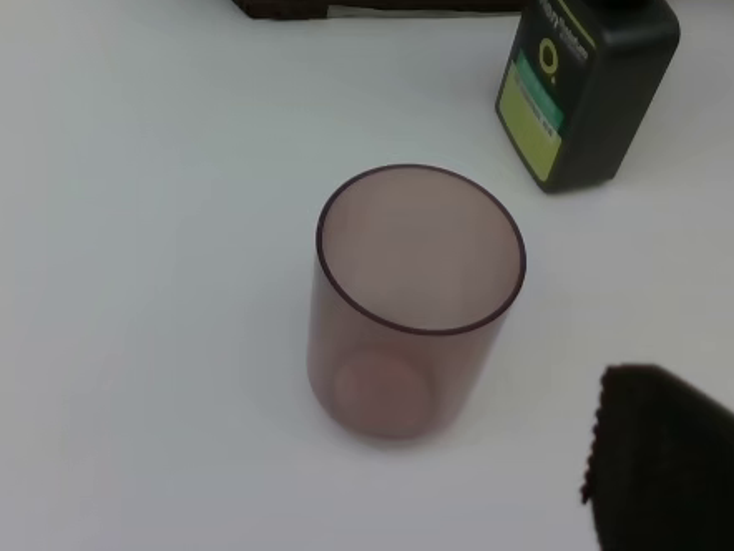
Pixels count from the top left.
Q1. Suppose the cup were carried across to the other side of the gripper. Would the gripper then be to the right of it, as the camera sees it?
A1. Yes

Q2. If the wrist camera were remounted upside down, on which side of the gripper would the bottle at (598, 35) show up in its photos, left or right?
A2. Left

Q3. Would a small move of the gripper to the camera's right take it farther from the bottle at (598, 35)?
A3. No

